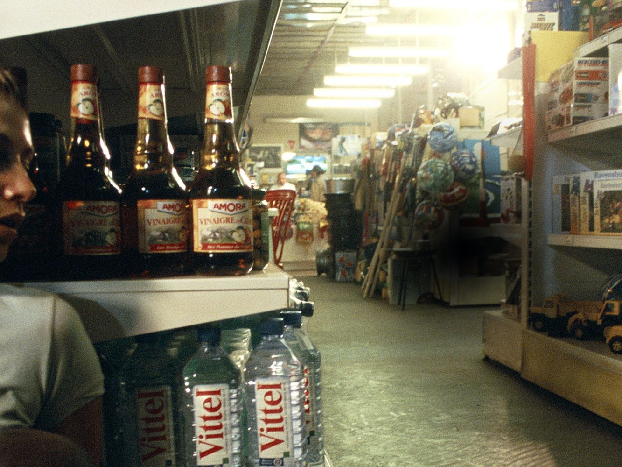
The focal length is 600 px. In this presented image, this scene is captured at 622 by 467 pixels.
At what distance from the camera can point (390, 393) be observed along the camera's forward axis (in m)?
3.42

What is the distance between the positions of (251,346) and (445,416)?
1856 mm

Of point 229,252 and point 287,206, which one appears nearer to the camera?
point 229,252

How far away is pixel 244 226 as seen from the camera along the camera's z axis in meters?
1.00

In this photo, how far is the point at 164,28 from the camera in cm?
154

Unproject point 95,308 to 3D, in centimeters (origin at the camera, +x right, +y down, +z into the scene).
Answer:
(-35, 12, 97)

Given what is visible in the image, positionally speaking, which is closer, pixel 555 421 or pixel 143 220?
pixel 143 220

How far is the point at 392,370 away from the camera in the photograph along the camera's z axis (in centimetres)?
390

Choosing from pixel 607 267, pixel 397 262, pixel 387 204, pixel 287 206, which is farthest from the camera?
pixel 387 204

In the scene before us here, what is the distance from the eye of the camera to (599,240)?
2.99m

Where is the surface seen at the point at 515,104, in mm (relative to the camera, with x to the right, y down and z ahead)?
(2691, -1700, 7890)

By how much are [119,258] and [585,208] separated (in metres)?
2.78

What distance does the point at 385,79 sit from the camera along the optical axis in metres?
9.63

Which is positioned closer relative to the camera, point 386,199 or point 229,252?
point 229,252

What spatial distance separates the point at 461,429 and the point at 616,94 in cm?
177

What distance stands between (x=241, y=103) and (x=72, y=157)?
1.31m

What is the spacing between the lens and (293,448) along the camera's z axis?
0.99 metres

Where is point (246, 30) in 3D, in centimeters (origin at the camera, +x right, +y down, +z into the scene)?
(-17, -54, 159)

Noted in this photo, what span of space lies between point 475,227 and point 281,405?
5.86 m

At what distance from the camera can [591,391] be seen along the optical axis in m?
2.86

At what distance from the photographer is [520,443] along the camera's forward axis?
262 cm

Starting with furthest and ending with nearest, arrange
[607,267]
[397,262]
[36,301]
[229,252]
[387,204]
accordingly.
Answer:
[387,204]
[397,262]
[607,267]
[229,252]
[36,301]

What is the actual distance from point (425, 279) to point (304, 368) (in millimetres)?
6084
